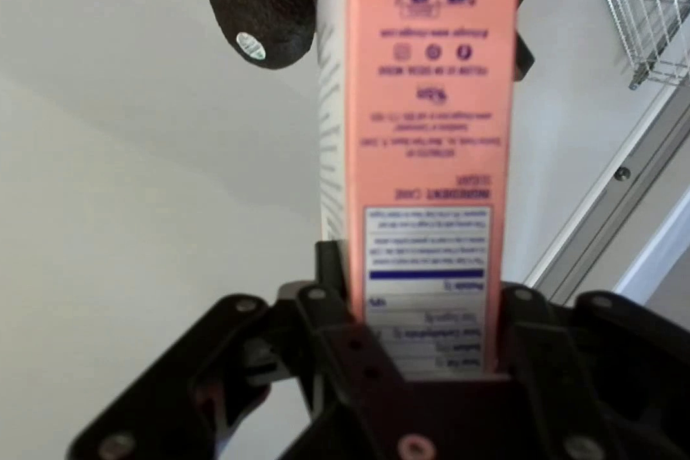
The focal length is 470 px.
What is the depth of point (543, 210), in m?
1.294
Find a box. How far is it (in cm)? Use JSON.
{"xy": [416, 52], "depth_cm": 10.7}
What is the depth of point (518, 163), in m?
1.104
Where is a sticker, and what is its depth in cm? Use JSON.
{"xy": [250, 44], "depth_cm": 34.0}
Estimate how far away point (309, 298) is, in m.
0.125
